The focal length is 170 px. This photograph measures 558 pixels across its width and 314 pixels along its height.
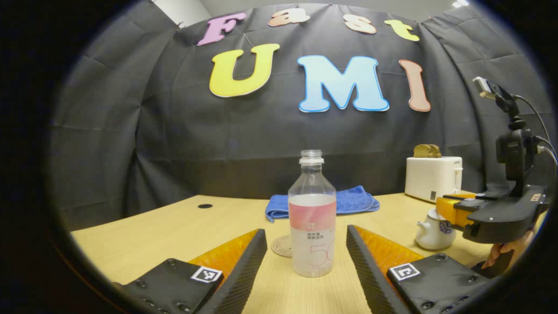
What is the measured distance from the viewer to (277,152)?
64.9 centimetres

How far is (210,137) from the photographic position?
687mm

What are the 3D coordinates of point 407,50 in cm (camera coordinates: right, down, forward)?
(69.6, -69.9, 57.2)

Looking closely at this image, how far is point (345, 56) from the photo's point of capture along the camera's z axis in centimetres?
61.7

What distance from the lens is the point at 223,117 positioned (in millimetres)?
680

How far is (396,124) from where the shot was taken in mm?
589

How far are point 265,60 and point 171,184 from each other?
81.6cm

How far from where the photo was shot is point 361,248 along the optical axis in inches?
3.93

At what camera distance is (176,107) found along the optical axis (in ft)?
2.333

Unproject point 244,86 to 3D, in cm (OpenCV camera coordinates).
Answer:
(-15.6, -34.0, 67.2)

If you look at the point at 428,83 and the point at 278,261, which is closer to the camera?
the point at 278,261

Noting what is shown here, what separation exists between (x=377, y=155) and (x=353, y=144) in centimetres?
11.7

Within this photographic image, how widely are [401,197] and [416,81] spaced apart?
2.170ft

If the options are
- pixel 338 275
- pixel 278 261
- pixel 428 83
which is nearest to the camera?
pixel 338 275

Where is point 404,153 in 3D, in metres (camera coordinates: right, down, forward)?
(0.531, -0.018, 0.586)

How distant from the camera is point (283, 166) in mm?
647

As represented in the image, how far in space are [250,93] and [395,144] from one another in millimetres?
656

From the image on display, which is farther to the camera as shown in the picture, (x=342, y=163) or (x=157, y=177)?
(x=157, y=177)

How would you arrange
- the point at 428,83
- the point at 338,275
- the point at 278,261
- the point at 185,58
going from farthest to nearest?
1. the point at 185,58
2. the point at 428,83
3. the point at 278,261
4. the point at 338,275

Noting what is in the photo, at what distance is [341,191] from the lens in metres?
0.615

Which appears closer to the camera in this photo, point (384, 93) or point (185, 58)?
point (384, 93)

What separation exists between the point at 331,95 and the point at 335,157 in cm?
28.2

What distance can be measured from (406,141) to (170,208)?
40.62 inches
